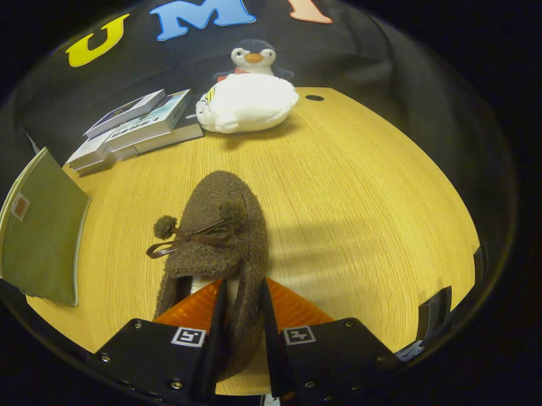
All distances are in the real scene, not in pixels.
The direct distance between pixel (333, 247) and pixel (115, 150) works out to forty-five centimetres.
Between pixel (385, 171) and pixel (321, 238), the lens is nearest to pixel (321, 238).
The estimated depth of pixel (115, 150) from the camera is twenty-eight centimetres.
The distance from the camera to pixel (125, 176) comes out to twenty-eight centimetres.
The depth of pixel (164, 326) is six centimetres.
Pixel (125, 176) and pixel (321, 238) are thirty-seven centimetres apart.
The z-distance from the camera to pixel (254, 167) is twenty-seven centimetres.
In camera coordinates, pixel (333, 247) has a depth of nineteen centimetres.
